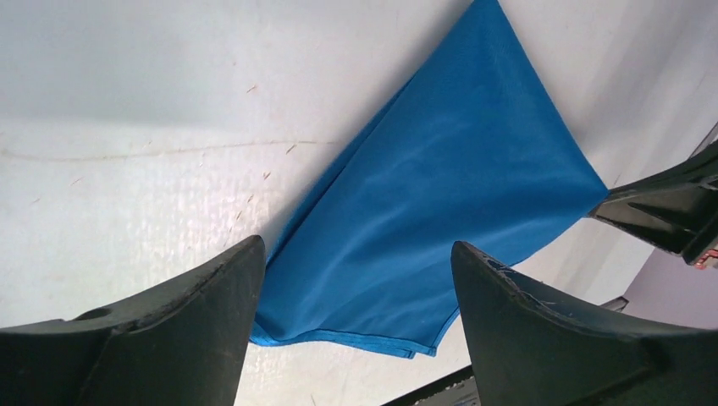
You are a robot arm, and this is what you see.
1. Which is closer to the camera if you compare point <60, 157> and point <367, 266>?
point <60, 157>
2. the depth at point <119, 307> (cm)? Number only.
7.9
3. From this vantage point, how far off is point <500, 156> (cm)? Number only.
26.8
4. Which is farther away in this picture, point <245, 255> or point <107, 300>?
point <107, 300>
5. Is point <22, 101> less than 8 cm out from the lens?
No
